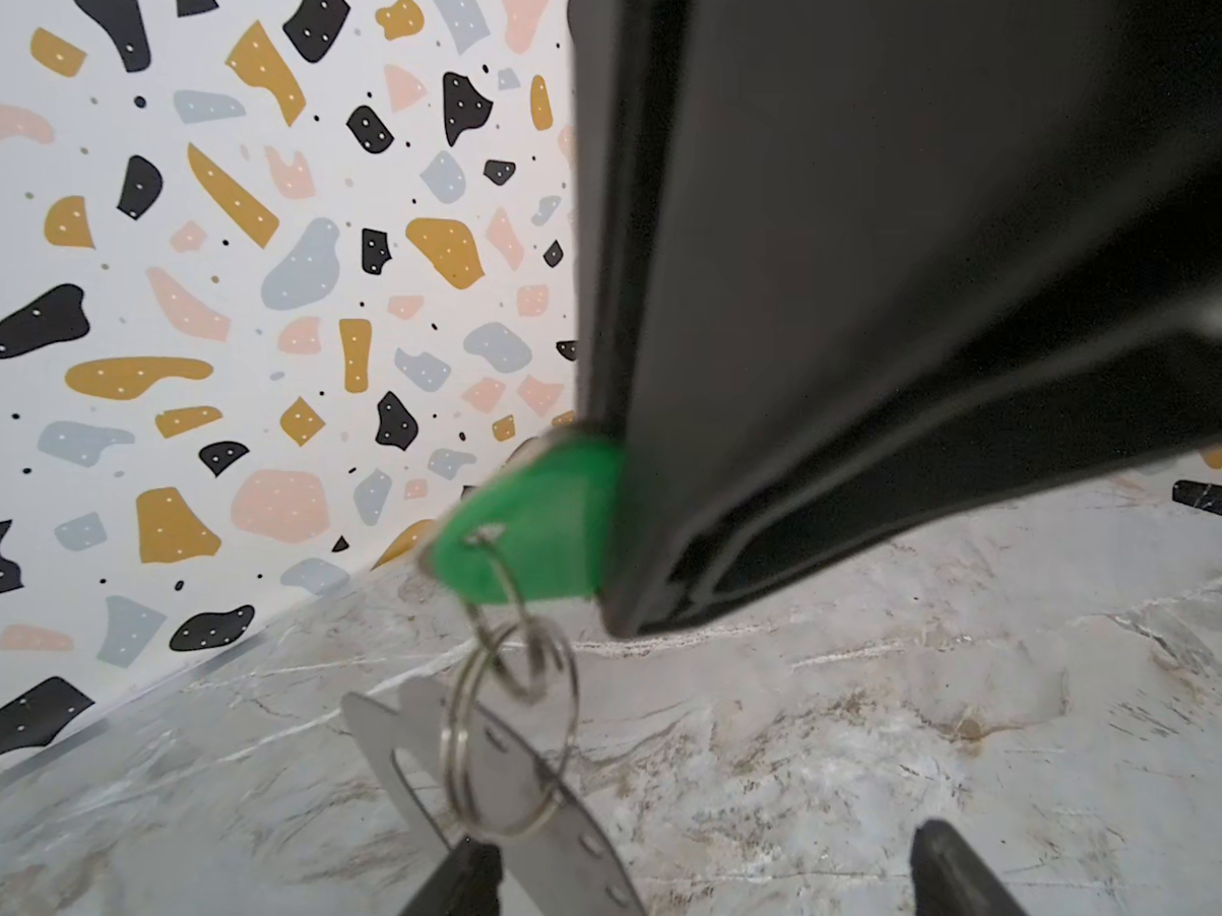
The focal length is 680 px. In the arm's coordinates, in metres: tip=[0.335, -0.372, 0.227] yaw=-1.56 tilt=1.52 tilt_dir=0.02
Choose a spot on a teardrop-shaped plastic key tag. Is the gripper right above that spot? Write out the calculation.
Teardrop-shaped plastic key tag: pixel (553, 526)
Spot straight below the gripper: (693, 878)
Gap right in the image: about -0.008 m
Gap up in the image: about -0.003 m
Image right, in the arm's axes = (cos(yaw), sin(yaw)) = (cos(-1.56), sin(-1.56)) = (0.011, -1.000)
Image up, in the arm's axes = (-sin(yaw), cos(yaw)) = (1.000, 0.011)
Move = gap right * image right + gap up * image up = -0.008 * (0.011, -1.000) + (-0.003) * (1.000, 0.011) = (-0.003, 0.008) m
Goal = tip + move = (0.335, -0.372) + (-0.003, 0.008) = (0.332, -0.364) m
Length of the move = sqrt((-0.003)^2 + 0.008^2) = 0.009 m
Lined up (within 0.02 m)? 0.009 < 0.02, so yes
